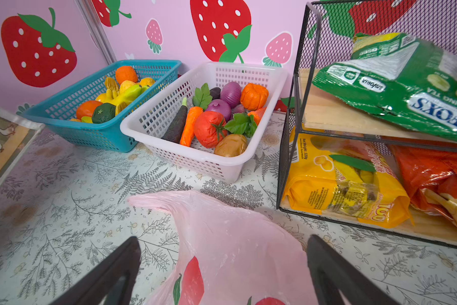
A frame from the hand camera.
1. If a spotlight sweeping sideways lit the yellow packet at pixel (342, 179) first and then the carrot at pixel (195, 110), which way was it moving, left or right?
Left.
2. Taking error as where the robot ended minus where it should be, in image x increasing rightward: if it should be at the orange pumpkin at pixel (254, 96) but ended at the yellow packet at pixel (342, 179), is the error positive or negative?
Positive.
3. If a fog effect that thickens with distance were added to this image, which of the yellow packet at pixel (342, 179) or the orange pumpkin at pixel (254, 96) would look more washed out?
The orange pumpkin.
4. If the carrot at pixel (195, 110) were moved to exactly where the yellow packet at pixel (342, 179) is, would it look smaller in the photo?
No.
